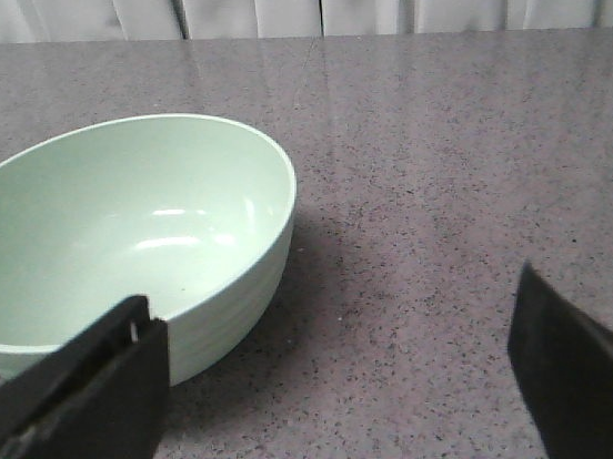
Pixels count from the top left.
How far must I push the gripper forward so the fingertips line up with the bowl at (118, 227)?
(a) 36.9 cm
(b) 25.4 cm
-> (b) 25.4 cm
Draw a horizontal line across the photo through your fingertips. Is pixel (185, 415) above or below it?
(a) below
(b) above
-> (a) below
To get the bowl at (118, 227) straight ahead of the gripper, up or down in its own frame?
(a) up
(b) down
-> (b) down
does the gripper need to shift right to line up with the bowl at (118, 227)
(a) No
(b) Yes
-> (a) No
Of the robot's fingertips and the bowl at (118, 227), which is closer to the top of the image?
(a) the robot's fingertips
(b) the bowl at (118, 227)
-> (b) the bowl at (118, 227)
